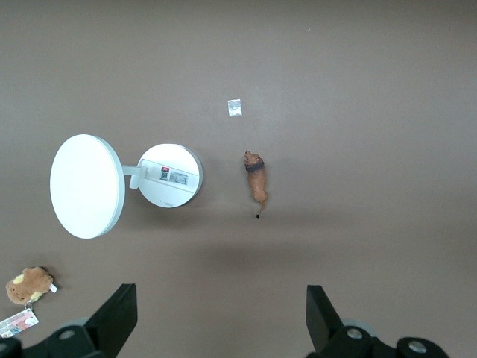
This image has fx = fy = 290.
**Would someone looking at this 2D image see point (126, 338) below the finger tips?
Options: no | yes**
yes

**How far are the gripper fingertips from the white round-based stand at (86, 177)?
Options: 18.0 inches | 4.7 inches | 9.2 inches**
9.2 inches

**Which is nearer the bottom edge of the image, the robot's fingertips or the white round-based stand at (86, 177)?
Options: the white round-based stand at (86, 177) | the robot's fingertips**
the robot's fingertips

